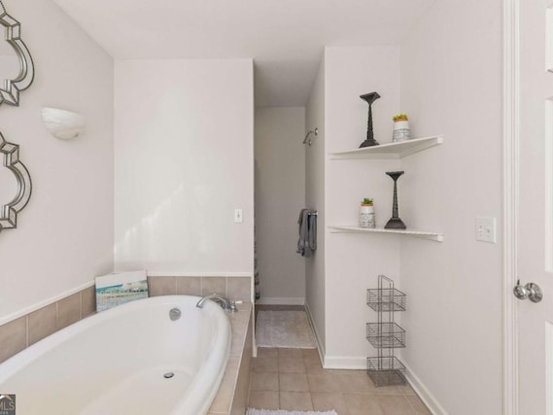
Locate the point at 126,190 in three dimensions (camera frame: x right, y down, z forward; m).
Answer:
(-1.22, -0.14, 2.21)

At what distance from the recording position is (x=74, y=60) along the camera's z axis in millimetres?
1751

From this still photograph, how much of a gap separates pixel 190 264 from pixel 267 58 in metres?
1.81

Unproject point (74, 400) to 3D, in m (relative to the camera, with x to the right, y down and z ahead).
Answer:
(-1.04, 1.00, 1.39)

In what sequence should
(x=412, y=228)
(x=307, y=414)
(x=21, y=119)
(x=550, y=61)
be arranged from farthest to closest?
(x=412, y=228), (x=307, y=414), (x=21, y=119), (x=550, y=61)

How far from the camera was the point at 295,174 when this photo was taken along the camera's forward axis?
356cm

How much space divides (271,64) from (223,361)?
2253 mm

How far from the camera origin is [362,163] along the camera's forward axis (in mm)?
2127

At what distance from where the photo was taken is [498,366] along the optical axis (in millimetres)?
1236

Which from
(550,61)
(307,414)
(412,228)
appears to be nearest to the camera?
(550,61)

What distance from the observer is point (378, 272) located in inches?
84.0

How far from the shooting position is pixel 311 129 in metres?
3.05

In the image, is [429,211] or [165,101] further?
[165,101]

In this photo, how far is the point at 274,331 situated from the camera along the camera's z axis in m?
2.73

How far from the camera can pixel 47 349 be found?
1.30m

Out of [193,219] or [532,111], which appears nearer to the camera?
[532,111]

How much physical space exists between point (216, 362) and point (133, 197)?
157 centimetres

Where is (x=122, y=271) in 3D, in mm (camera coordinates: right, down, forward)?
(-1245, 518, 2190)

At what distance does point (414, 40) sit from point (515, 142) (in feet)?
3.90

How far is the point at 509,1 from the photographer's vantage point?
1.15 meters

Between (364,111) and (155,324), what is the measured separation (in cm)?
217

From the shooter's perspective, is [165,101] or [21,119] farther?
[165,101]

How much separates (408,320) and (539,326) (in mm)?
1016
